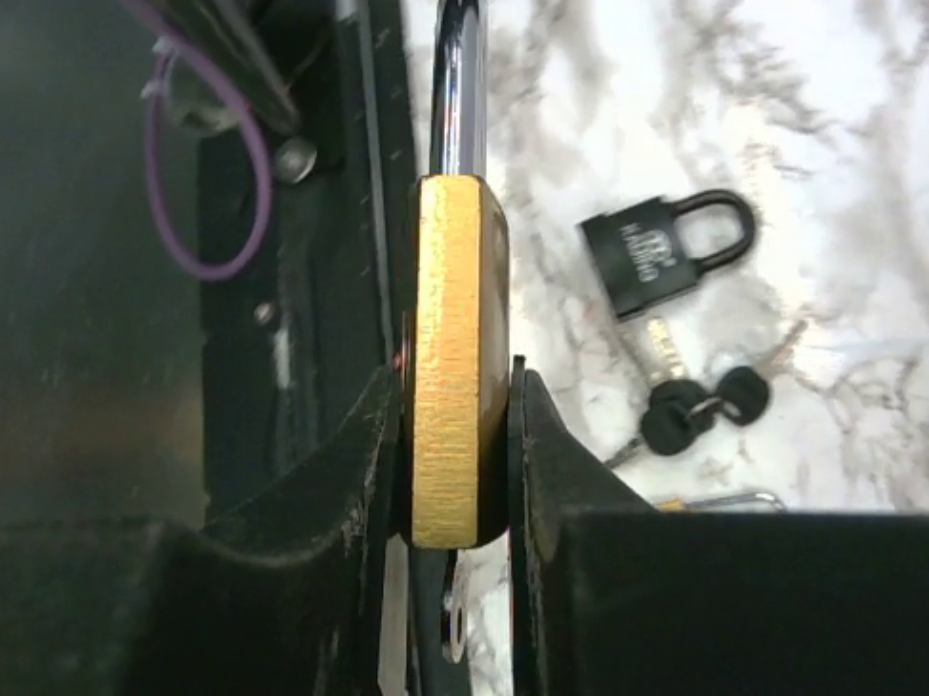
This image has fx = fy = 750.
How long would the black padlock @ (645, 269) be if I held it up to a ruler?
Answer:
0.09 metres
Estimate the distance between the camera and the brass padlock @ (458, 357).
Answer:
0.10 metres
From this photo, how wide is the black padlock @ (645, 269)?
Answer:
0.05 metres
